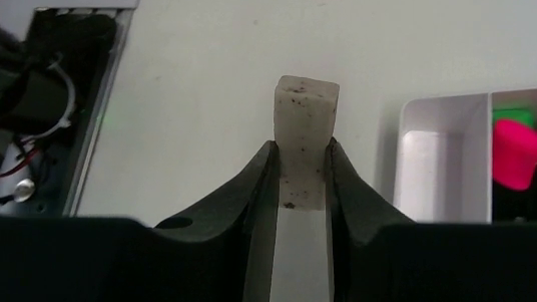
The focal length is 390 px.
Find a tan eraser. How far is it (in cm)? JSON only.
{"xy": [306, 101], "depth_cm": 12.6}
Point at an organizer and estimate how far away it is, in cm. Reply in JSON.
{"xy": [444, 157], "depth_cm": 29.4}
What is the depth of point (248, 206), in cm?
8.6
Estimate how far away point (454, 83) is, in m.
0.314
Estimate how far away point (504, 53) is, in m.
0.315
